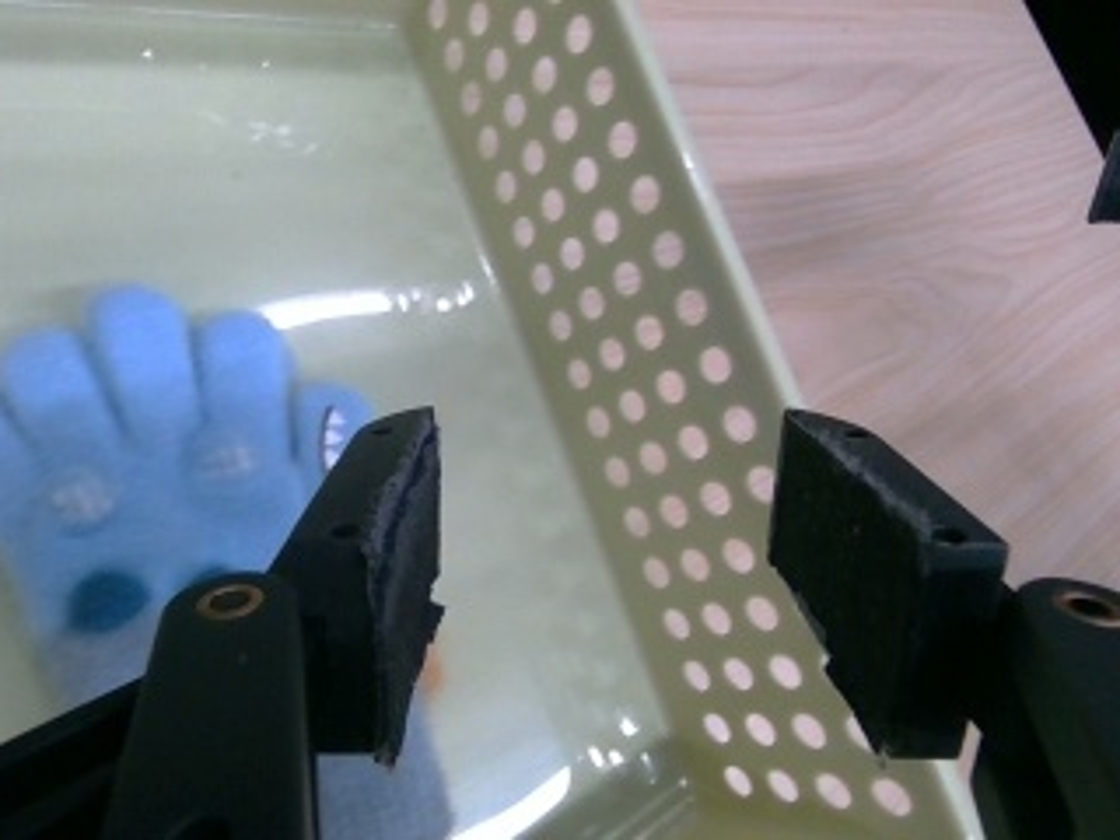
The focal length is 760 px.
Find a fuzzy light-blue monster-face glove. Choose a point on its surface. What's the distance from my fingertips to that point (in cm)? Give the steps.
Where the fingertips would meet: pixel (607, 470), depth ~ 11.4 cm
Fuzzy light-blue monster-face glove: pixel (138, 460), depth ~ 15.8 cm
Forward = object depth - fingertip depth = 15.8 - 11.4 = 4.4 cm
Right of the fingertips ~ -9.4 cm
Down from the fingertips ~ 0.1 cm
Total distance = sqrt(forward**2 + right**2 + down**2) = sqrt(4.4**2 + (-9.4)**2 + 0.1**2) = 10.4 cm
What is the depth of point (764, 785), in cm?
19.9
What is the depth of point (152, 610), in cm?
14.6
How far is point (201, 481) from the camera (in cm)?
16.1
